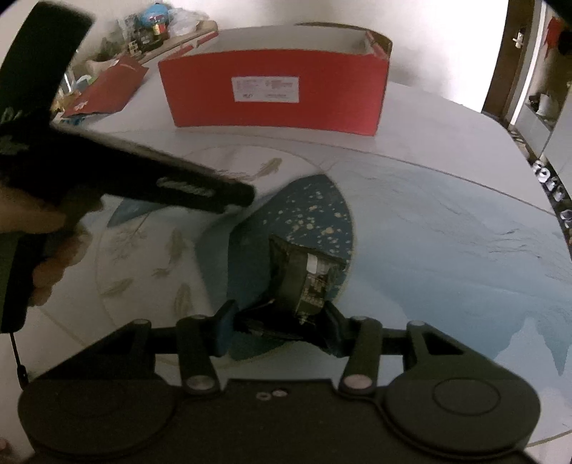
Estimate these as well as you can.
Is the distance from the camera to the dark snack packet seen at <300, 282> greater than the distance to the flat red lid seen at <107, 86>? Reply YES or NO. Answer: NO
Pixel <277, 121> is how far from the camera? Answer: 32 cm
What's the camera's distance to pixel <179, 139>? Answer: 32 cm
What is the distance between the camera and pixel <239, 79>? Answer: 27 cm
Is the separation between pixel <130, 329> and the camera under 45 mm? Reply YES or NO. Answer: NO
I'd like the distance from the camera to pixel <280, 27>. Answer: 35 cm
